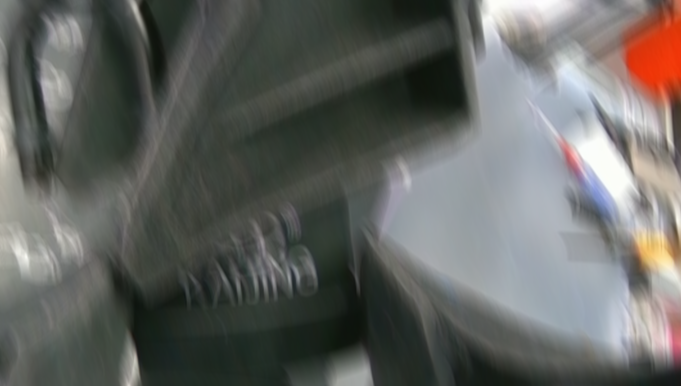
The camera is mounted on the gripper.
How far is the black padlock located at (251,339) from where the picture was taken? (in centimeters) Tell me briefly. Roughly 12.3 cm from the viewpoint.
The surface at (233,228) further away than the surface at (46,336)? Yes
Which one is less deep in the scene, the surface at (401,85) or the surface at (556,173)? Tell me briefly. Going with the surface at (401,85).
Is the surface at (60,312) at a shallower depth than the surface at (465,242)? Yes
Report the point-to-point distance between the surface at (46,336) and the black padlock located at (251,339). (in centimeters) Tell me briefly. Around 5.5 cm, point to point.
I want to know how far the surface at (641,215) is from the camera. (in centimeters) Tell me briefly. Approximately 84.1 cm.
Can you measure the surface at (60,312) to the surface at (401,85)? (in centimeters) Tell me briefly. Roughly 8.5 cm.
